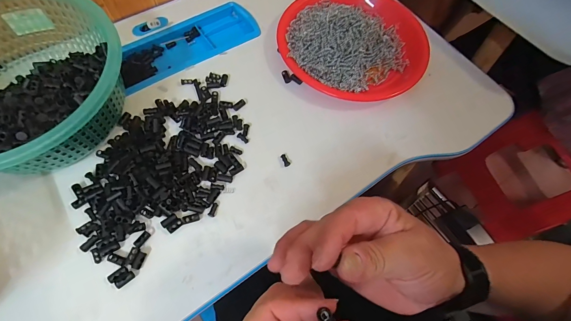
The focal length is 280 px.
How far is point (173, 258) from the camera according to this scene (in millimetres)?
307

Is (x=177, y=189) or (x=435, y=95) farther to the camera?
(x=435, y=95)

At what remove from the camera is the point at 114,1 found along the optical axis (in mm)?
433

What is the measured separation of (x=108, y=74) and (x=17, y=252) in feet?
0.706

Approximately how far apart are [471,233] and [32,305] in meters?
0.920

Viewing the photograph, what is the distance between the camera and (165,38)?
45.4 cm

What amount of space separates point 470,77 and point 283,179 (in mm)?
359

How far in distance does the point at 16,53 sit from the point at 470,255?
585mm

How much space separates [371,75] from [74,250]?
43.8 centimetres

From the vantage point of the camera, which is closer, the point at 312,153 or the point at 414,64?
the point at 312,153

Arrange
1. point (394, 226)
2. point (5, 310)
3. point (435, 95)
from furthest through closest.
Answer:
point (435, 95), point (5, 310), point (394, 226)

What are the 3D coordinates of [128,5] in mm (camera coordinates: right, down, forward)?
(-252, -249, 451)

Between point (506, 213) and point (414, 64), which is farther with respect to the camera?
point (506, 213)

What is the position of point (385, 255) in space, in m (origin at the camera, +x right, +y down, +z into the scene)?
(0.062, 0.059, 0.174)

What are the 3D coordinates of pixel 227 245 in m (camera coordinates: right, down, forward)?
(-0.066, 0.096, 0.317)

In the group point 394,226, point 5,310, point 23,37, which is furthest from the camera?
point 23,37

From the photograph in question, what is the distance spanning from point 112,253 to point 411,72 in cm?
45.1

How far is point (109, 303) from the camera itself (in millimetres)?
285

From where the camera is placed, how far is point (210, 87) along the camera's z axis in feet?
1.316

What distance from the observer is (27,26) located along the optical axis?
0.371m

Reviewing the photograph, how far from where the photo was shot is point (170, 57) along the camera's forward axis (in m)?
0.444

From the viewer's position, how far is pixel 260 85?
0.412 metres

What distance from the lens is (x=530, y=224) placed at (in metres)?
1.035
